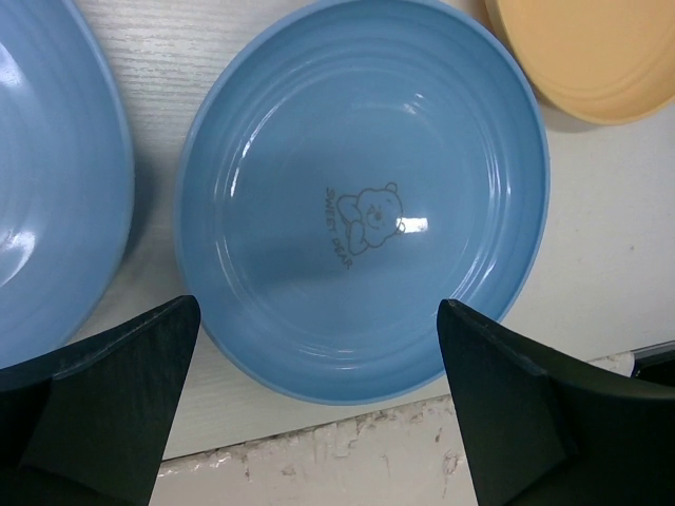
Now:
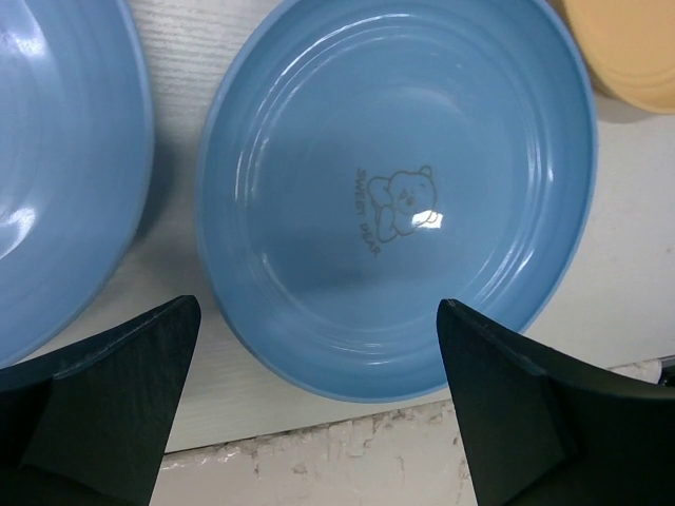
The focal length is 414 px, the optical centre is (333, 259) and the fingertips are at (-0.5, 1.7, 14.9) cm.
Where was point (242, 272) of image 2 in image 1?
[220, 284]
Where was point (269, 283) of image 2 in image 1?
[246, 294]
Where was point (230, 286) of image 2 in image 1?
[209, 297]
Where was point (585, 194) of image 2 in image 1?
[542, 203]
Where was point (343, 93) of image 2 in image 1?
[311, 119]
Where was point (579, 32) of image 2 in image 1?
[522, 55]
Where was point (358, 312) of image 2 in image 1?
[331, 321]
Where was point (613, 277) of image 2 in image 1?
[579, 277]
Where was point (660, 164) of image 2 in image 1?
[615, 170]
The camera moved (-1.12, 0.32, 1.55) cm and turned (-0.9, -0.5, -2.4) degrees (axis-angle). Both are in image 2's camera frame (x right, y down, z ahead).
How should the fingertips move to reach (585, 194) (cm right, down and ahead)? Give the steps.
In image 1: (542, 203)
Lens distortion: small
Corrected for the turn = (542, 203) rotated by (0.9, 0.5, 2.4) degrees = (549, 205)
Disparity in x = 549 - 585 = -36 px
Pixels from centre = 549 - 333 = 216 px
Depth = (focal length * move right - pixels from centre * move ahead) / disparity = (414 * (-1.12) - 216 * 1.55) / (-36) = (-463.68 - 334.8) / (-36) = -798.48 / (-36) = 22.2 cm
Right of the camera ≈ 13.7 cm
Down from the camera ≈ -3.5 cm
Offset = (right, down, depth) - fingertips = (13.7, -3.5, 22.2) - (-0.5, 1.7, 14.9) = (14.2, -5.2, 7.3) cm
Is that point where the fingertips would close? no
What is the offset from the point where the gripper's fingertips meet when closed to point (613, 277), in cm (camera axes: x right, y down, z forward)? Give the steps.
In image 1: (579, 277)
Lens distortion: small
Corrected for the turn = (579, 277) rotated by (0.9, 0.5, 2.4) degrees = (583, 281)
Disparity in x = 583 - 613 = -30 px
Pixels from centre = 583 - 333 = 250 px
Depth = (focal length * move right - pixels from centre * move ahead) / disparity = (414 * (-1.12) - 250 * 1.55) / (-30) = (-463.68 - 387.5) / (-30) = -851.18 / (-30) = 28.4 cm
Right of the camera ≈ 19.5 cm
Down from the camera ≈ 1.3 cm
Offset = (right, down, depth) - fingertips = (19.5, 1.3, 28.4) - (-0.5, 1.7, 14.9) = (20.0, -0.4, 13.5) cm
Is that point where the fingertips would close? no
